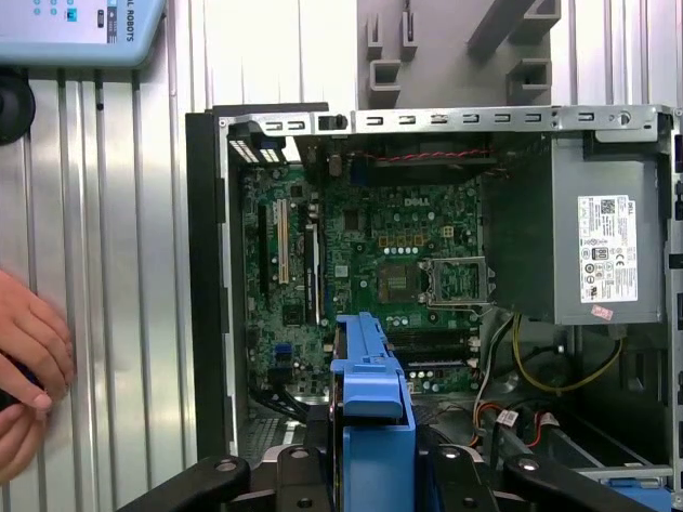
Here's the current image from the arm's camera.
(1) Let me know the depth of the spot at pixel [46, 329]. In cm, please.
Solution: 43.4
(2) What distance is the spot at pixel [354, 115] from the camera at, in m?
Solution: 0.293
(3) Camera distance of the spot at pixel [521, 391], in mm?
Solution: 454
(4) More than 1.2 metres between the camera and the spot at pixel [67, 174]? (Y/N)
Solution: N
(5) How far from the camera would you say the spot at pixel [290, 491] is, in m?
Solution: 0.094
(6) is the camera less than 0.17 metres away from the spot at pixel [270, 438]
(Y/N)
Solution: N
